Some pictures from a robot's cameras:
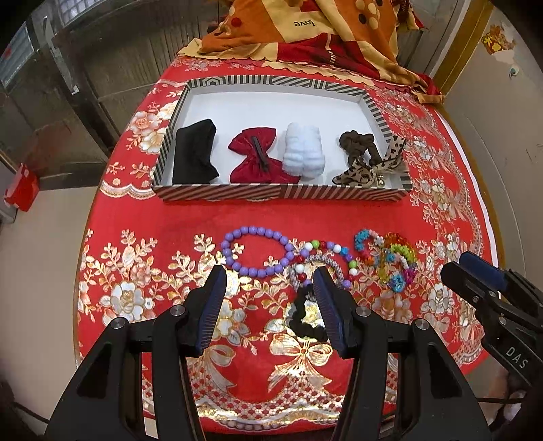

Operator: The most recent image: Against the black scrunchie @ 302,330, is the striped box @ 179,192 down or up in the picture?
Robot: up
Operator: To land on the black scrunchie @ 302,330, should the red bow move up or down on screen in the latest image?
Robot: down
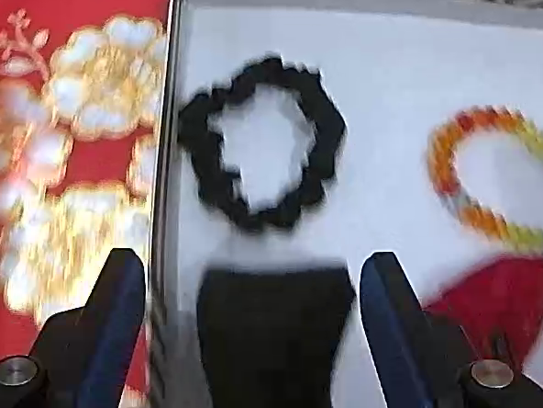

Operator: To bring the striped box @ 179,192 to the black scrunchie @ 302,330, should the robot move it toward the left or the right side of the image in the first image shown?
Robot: right
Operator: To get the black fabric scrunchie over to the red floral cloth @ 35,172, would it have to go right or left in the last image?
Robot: left
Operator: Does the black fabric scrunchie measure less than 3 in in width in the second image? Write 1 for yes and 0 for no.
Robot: 1
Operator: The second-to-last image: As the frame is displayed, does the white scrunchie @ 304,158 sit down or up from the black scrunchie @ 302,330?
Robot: up
